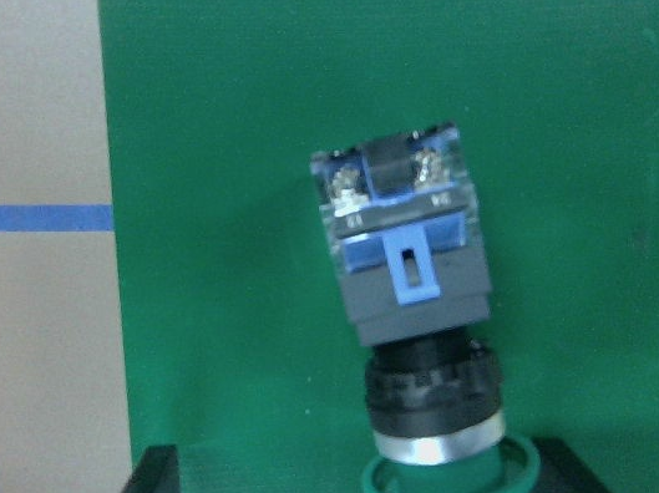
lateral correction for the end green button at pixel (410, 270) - right
